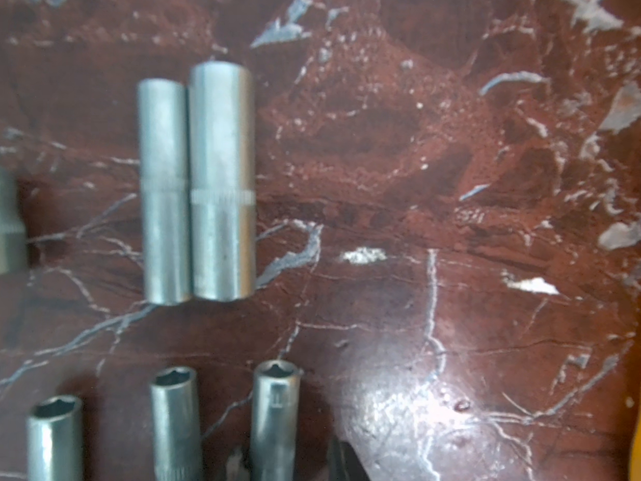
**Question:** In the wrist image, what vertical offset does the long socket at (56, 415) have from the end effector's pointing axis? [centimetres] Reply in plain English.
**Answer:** The up/down offset of the long socket at (56, 415) from the tool axis, in the gripper's frame, is 1.4 cm up.

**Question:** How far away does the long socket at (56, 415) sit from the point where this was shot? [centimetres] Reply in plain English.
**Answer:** From the viewpoint of this photo, the long socket at (56, 415) is 9.0 cm away.

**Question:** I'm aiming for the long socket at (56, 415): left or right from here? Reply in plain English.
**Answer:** To bring the tool in line with the long socket at (56, 415), nudge it left.

